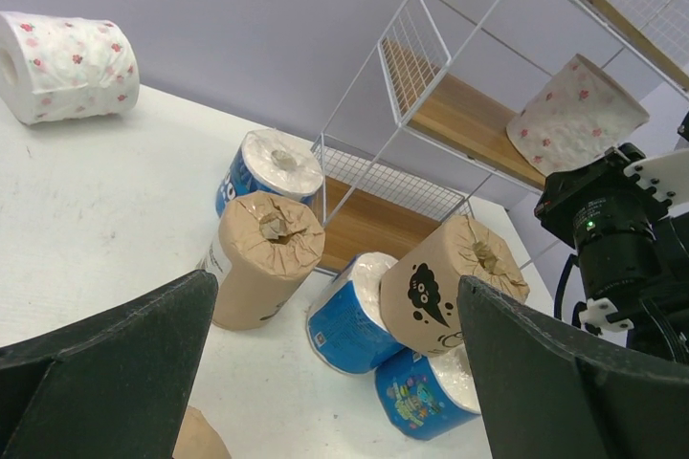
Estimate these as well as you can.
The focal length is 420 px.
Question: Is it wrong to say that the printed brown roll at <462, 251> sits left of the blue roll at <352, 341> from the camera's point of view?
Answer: yes

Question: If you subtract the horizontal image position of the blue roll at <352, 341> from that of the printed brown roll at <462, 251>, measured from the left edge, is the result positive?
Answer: yes

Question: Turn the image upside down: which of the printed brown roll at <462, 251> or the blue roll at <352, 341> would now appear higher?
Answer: the blue roll

